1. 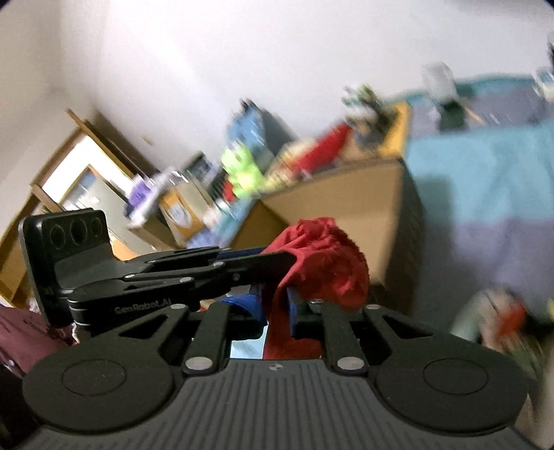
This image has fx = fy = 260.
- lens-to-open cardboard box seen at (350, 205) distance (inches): 16.0
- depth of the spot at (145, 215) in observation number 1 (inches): 40.9
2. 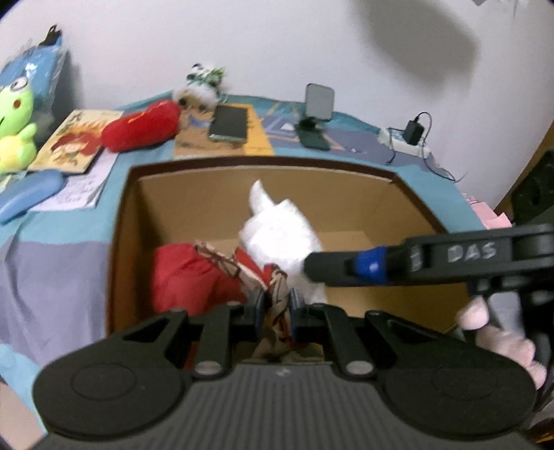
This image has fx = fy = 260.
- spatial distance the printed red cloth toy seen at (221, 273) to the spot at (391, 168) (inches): 19.0
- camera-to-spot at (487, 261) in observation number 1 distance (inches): 9.1
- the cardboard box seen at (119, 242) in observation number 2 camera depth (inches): 5.9
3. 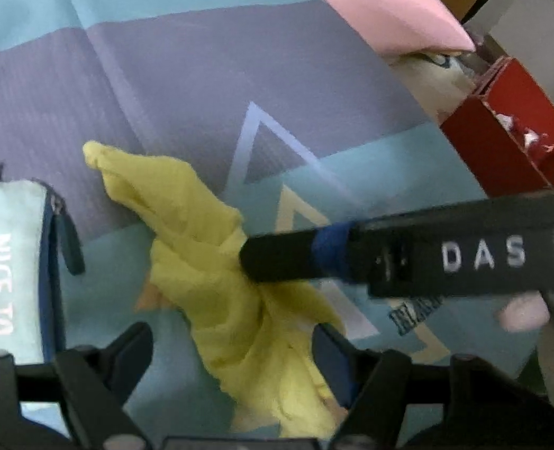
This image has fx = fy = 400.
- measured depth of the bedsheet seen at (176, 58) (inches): 9.6
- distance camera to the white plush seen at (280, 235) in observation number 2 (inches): 8.9
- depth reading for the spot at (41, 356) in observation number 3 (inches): 5.3
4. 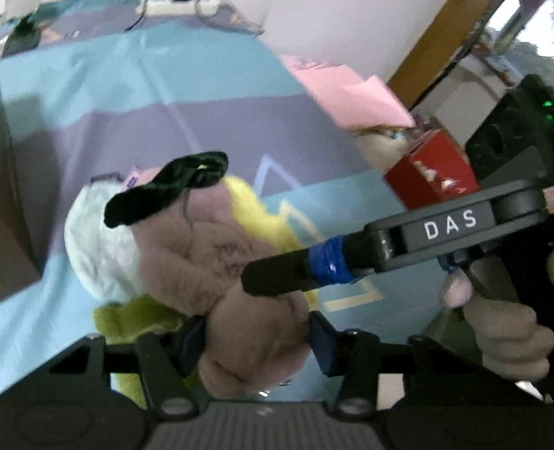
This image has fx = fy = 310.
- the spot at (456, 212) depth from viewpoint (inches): 3.6
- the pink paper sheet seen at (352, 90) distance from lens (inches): 27.8
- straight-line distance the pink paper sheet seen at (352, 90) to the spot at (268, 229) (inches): 24.1
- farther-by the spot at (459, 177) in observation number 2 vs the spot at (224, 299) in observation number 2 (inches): 28.5
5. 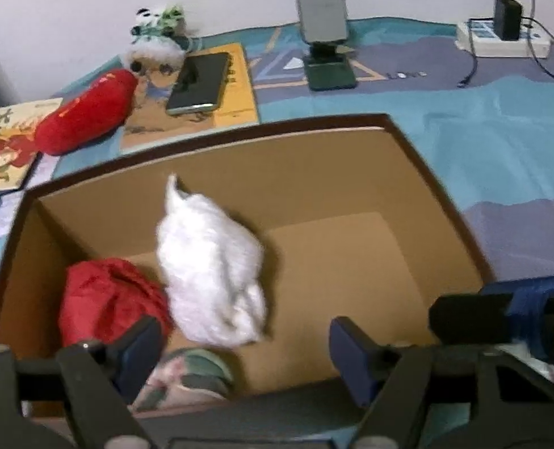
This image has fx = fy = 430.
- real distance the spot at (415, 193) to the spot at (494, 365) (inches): 9.2
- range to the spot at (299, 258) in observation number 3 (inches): 5.2
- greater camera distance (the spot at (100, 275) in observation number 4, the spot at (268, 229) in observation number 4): spot at (268, 229) in observation number 4
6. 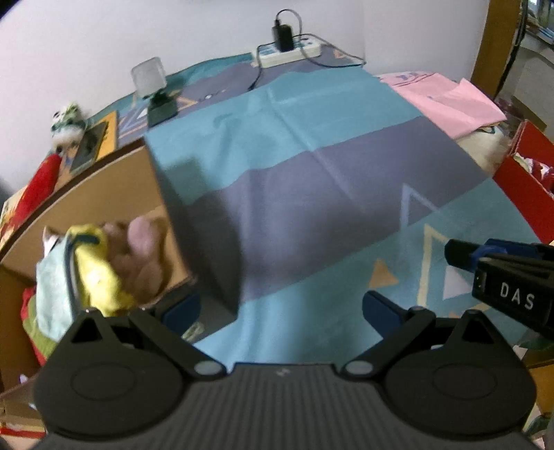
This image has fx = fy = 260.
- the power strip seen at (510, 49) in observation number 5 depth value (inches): 22.4
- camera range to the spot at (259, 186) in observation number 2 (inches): 10.1
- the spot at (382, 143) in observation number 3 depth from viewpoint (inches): 10.8
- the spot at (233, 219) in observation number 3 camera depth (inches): 6.7
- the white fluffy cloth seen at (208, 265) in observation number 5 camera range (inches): 11.3
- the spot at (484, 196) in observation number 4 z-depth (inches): 3.4
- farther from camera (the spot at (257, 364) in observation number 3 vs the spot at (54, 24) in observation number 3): spot at (54, 24) in observation number 3
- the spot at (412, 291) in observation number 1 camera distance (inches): 10.9
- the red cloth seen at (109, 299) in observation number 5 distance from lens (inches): 11.3
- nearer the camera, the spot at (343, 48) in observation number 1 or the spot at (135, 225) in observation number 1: spot at (343, 48) in observation number 1
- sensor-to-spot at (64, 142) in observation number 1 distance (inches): 68.9
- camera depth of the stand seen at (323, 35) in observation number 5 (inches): 21.3
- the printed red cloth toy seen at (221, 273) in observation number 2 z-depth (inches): 8.1
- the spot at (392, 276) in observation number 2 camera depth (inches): 4.3
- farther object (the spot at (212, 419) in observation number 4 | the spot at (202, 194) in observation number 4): spot at (202, 194) in observation number 4
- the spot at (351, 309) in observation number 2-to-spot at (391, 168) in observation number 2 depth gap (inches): 10.5
